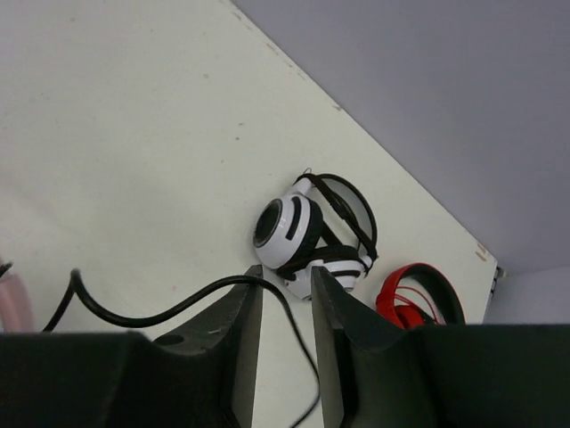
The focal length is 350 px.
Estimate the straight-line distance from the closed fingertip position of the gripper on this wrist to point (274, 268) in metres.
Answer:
0.283

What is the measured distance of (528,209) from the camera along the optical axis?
587mm

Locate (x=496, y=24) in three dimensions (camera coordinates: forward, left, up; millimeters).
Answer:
(432, -258, 239)

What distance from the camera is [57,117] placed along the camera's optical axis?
0.407m

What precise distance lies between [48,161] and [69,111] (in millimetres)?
72

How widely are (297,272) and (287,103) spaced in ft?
0.987

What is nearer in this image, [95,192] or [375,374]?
[375,374]

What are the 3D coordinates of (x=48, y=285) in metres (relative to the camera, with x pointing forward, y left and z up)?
(0.351, 0.244, -0.070)

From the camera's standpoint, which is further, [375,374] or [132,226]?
[132,226]

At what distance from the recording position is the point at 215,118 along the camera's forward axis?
1.660 feet

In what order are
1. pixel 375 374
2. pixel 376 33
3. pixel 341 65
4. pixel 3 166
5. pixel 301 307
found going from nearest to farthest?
pixel 375 374 → pixel 3 166 → pixel 301 307 → pixel 376 33 → pixel 341 65

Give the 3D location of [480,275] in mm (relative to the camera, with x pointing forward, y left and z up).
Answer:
(664, -365, -112)

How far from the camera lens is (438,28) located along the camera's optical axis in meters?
0.467

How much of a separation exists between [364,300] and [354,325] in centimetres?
46.0

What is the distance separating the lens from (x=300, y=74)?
614 mm

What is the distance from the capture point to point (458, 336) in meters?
0.034

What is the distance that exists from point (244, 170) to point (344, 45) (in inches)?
10.21

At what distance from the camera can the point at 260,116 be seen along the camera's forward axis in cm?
54.4

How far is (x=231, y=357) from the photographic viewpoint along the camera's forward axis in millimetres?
68

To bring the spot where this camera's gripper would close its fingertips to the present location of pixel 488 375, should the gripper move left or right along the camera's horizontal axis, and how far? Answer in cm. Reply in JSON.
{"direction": "right", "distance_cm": 2.0}

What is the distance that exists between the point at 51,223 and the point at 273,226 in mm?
239

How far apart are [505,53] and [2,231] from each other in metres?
0.620

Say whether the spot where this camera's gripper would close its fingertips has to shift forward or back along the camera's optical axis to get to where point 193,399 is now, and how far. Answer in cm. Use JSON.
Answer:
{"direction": "back", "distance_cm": 9.6}

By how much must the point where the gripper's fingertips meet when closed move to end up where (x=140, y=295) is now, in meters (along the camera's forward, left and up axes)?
(0.238, 0.164, -0.065)

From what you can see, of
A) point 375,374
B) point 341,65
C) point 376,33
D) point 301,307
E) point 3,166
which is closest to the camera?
point 375,374

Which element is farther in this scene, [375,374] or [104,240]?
[104,240]

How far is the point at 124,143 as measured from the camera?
43.3cm
